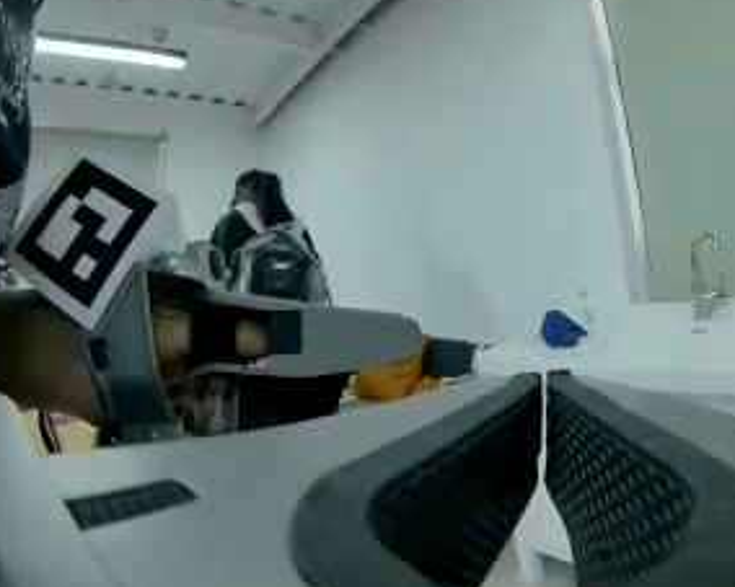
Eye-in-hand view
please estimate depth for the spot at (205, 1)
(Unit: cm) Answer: ~249.4 cm
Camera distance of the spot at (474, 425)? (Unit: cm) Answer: ~8.7 cm
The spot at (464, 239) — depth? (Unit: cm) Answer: ~177.1 cm
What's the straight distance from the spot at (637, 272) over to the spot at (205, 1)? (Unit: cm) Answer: ~327.1 cm
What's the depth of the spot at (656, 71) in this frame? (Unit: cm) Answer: ~98.4 cm
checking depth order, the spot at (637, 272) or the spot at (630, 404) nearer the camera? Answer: the spot at (630, 404)
